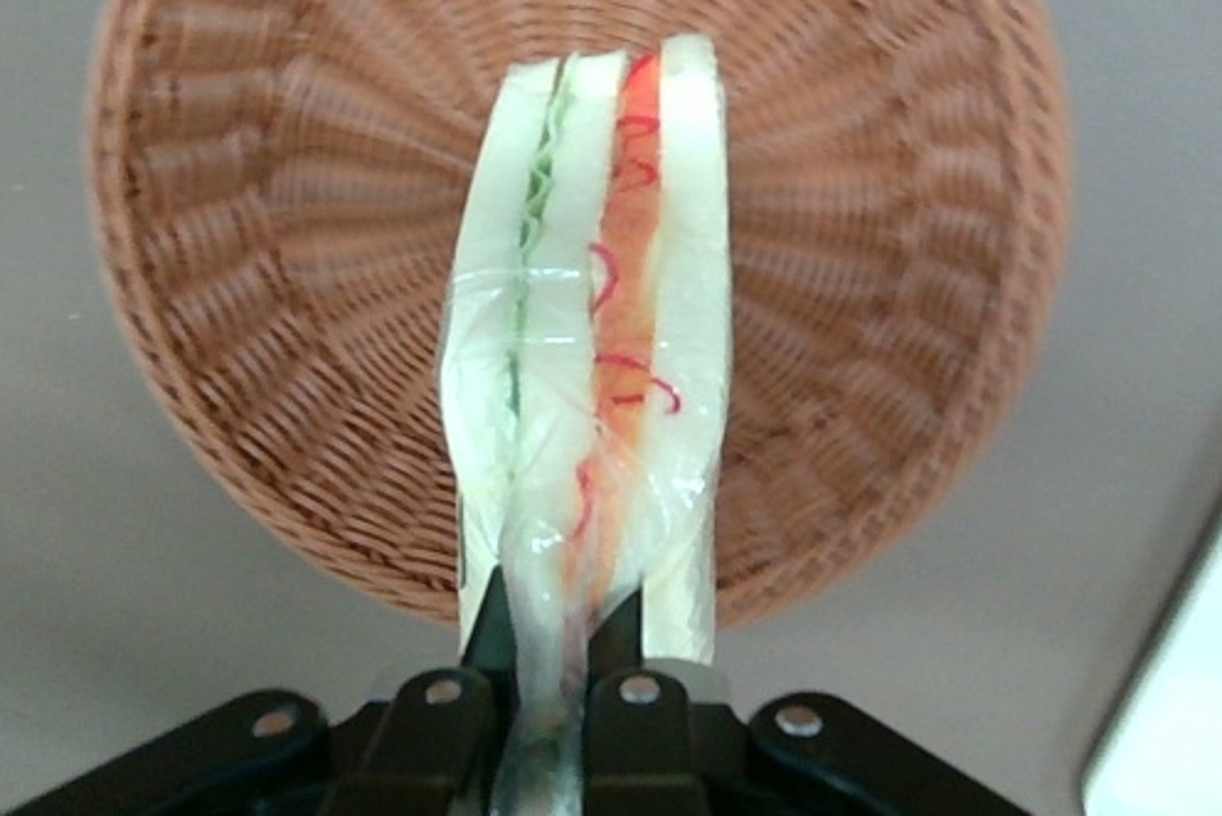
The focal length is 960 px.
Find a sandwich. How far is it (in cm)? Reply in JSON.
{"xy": [585, 343], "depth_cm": 16.1}
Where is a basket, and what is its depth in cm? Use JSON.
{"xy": [291, 72], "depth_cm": 31.6}
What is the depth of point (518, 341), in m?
0.164
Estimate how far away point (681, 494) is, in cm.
14.8
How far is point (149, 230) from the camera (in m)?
0.299
